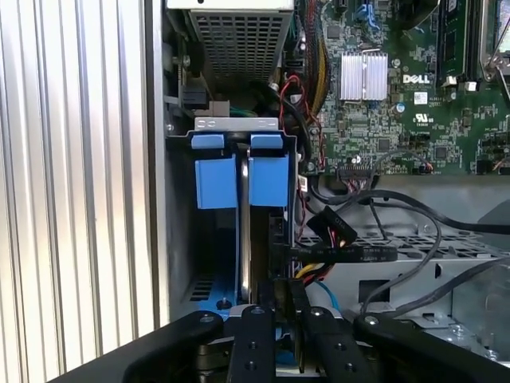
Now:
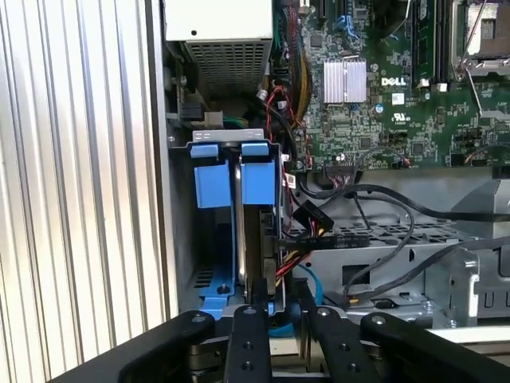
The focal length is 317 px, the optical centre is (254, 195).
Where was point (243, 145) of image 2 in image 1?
[253, 136]
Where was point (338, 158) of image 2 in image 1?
[353, 160]
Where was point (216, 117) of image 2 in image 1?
[222, 107]
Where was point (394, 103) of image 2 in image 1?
[416, 102]
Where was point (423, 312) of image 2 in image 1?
[453, 338]
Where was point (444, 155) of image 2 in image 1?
[469, 161]
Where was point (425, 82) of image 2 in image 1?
[453, 80]
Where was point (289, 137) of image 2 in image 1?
[304, 133]
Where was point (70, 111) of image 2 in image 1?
[63, 100]
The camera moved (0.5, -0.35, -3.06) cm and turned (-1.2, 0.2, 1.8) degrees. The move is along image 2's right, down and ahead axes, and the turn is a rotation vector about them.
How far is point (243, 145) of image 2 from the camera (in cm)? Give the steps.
In image 1: (253, 136)
Lens distortion: small
With the camera's turn undone = (253, 136) rotated by (1.2, -0.2, -1.8) degrees = (250, 129)
Shift in y = 129 - 145 = -16 px
Pixels from centre = 129 - 195 = -66 px
Depth = (focal length × move down - pixels from centre × move ahead) / shift = (317 × (-0.35) - (-66) × (-3.06)) / (-16) = (-110.95 - 201.96) / (-16) = -312.91 / (-16) = 19.6 cm
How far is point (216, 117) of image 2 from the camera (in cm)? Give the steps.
In image 1: (222, 107)
Lens distortion: small
With the camera's turn undone = (222, 107) rotated by (1.2, -0.2, -1.8) degrees = (218, 101)
Shift in y = 101 - 117 = -16 px
Pixels from centre = 101 - 195 = -94 px
Depth = (focal length × move down - pixels from centre × move ahead) / shift = (317 × (-0.35) - (-94) × (-3.06)) / (-16) = (-110.95 - 287.64) / (-16) = -398.59 / (-16) = 24.9 cm
